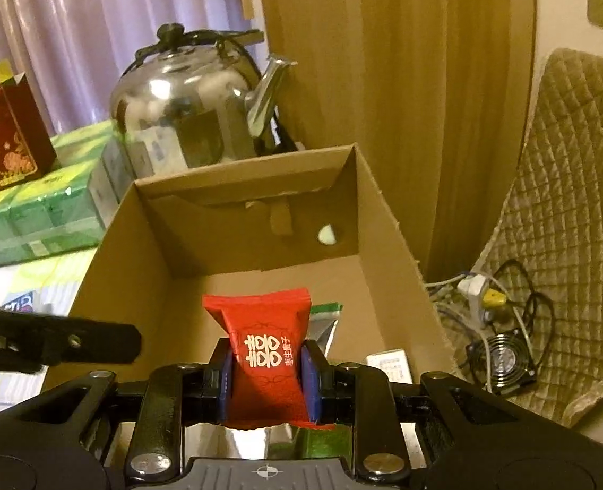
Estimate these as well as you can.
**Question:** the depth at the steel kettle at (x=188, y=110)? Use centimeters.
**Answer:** Approximately 46.8 cm.

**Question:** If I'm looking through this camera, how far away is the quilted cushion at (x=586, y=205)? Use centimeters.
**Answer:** Approximately 49.0 cm.

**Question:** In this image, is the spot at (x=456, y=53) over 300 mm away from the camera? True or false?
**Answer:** True.

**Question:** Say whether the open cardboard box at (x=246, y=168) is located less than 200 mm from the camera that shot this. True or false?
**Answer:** False.

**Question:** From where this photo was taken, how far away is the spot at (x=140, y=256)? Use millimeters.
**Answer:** Approximately 343 mm.

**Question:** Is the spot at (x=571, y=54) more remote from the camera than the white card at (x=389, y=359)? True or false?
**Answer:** True.

